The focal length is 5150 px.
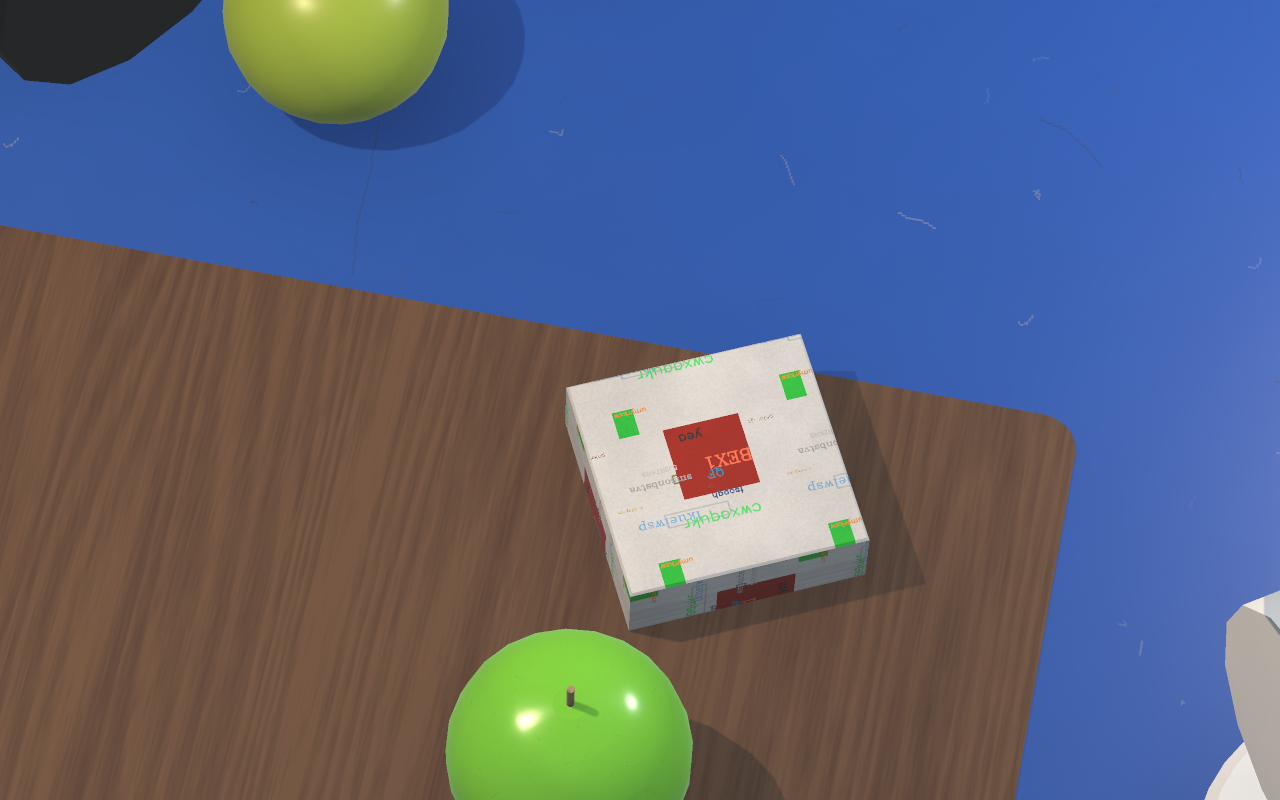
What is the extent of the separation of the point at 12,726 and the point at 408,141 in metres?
0.258

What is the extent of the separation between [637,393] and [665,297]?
0.060m

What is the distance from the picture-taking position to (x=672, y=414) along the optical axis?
67.27 inches

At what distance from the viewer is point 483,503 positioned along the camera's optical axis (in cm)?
172.1

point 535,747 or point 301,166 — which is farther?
point 301,166

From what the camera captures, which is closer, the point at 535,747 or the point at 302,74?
the point at 535,747

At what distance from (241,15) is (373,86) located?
2.01 inches

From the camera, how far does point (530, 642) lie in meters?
1.628

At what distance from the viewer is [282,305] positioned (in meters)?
1.756

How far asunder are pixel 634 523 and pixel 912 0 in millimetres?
246

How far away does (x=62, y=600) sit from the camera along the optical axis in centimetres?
170.0

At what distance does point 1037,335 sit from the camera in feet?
5.765

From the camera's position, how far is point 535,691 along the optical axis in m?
1.609

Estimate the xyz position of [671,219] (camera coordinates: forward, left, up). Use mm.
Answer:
(1776, -11, 62)

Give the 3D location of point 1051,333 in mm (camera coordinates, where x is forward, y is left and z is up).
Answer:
(1758, -140, 23)

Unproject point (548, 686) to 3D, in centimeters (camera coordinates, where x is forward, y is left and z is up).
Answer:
(160.9, 2.9, -9.0)

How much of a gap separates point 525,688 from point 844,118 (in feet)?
0.940

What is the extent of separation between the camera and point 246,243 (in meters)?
1.768

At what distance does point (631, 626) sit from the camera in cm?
169.6

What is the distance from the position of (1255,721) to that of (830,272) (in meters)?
0.296
